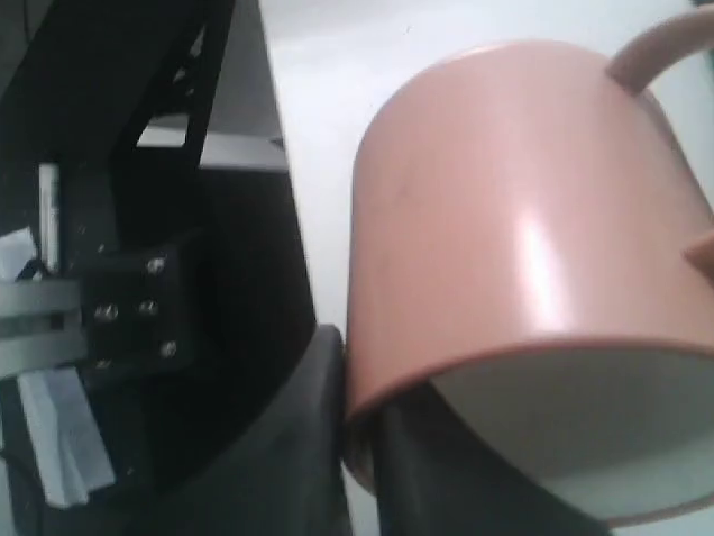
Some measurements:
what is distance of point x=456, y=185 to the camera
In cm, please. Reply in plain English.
Looking through the camera, point x=456, y=185 is about 10.0 centimetres away.
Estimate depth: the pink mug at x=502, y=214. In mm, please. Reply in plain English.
The camera sees the pink mug at x=502, y=214 at a depth of 93 millimetres.
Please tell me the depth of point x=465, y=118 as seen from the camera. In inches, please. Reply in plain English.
Relative to the camera, point x=465, y=118 sits at a depth of 4.3 inches.
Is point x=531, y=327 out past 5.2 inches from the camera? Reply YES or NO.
NO
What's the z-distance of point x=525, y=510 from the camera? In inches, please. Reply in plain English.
In camera coordinates, point x=525, y=510 has a depth of 2.6 inches.
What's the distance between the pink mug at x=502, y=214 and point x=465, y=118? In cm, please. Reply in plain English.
The direct distance between the pink mug at x=502, y=214 and point x=465, y=118 works out to 2.6 centimetres.
